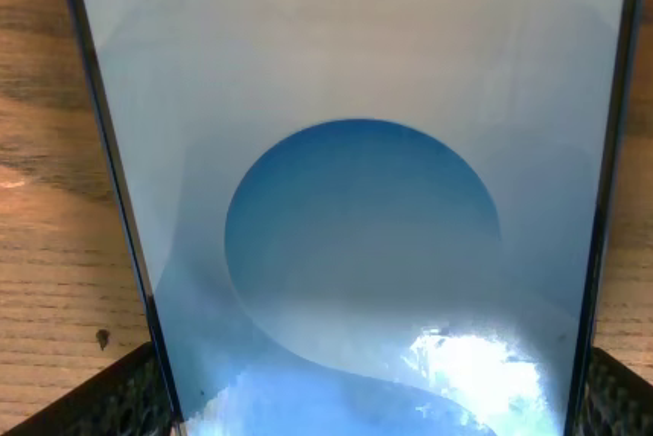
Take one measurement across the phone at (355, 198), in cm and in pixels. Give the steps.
True span ≈ 7.5 cm
Opposite edges: (117, 198), (608, 198)
Span in the image = 608 - 117 = 491 px
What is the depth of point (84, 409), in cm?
6.6
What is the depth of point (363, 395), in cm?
8.7
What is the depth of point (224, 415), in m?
0.089
